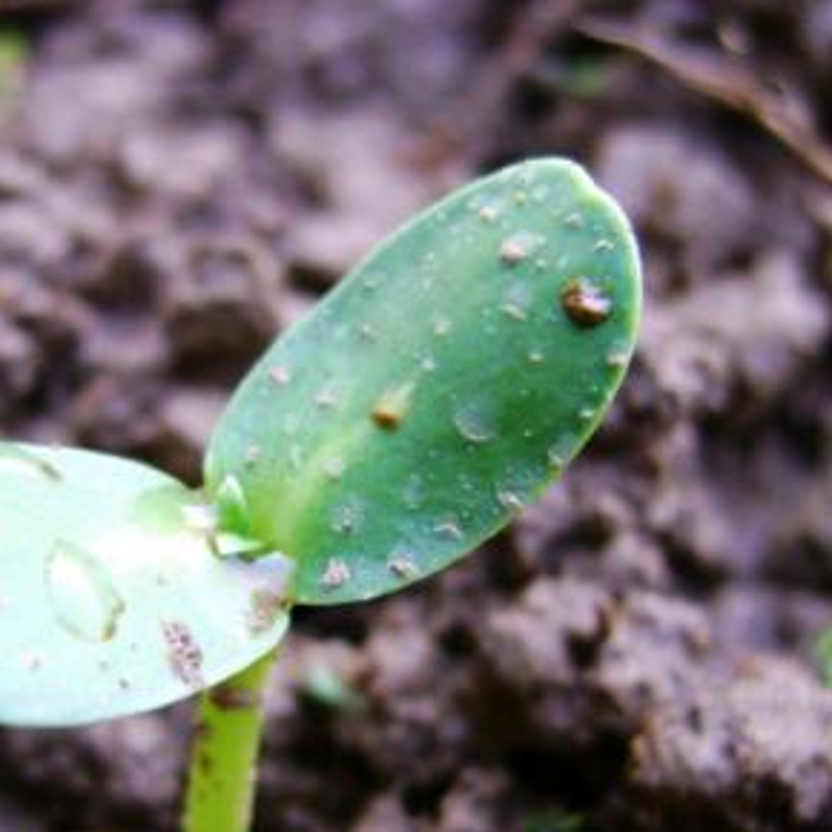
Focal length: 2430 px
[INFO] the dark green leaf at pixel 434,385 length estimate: 0.026m
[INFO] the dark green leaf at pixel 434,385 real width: 0.016m
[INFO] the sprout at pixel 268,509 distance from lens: 0.133m
